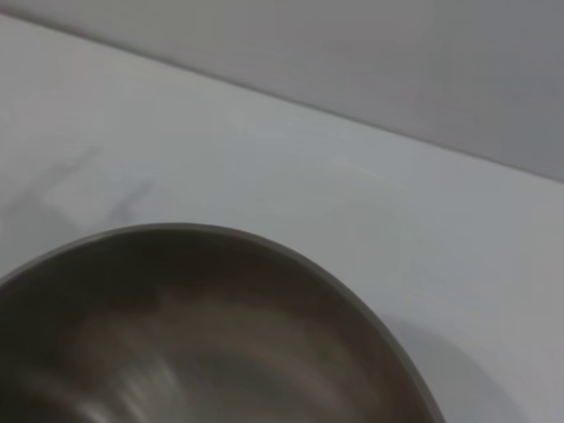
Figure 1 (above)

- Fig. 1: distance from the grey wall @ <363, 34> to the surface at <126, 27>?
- Approximately 0.214 m.
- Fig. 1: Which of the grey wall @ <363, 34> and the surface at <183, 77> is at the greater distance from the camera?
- It's the surface at <183, 77>.
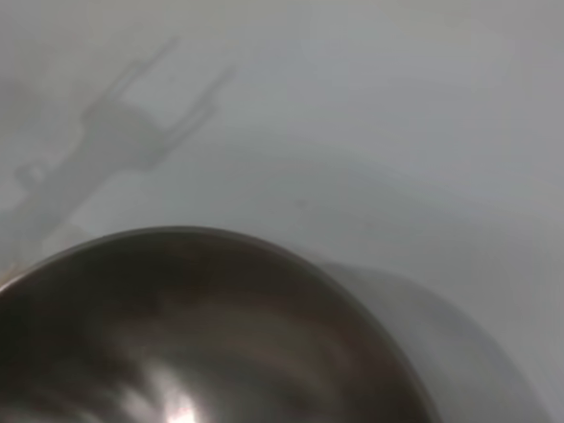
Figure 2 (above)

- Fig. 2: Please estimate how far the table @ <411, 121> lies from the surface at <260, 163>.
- approx 0.084 m
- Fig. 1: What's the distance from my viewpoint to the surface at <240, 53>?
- Estimated at 0.424 m.
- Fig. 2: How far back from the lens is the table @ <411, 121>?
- Close to 0.305 m.
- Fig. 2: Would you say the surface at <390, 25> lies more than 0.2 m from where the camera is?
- Yes.
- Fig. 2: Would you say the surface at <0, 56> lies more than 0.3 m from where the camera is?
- Yes.
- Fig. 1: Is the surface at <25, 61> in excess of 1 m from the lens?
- No.
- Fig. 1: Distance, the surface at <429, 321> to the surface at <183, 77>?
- I'd say 0.275 m.
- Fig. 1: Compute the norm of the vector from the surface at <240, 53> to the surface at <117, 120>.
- It comes to 0.108 m.
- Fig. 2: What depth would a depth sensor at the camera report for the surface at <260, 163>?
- Maybe 0.322 m.
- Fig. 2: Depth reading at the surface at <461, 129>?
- I'd say 0.294 m.
